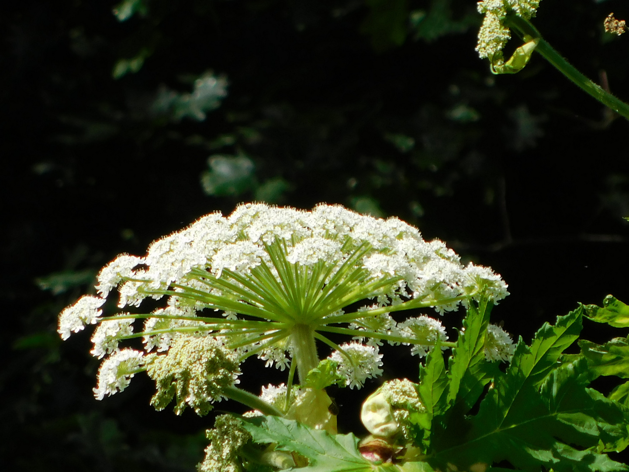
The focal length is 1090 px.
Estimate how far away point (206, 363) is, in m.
0.83
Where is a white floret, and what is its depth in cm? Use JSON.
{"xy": [358, 363], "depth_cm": 101.5}
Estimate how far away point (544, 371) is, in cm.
83.4
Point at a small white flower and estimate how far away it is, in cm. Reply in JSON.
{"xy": [314, 251], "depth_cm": 95.5}
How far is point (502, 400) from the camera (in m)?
0.84
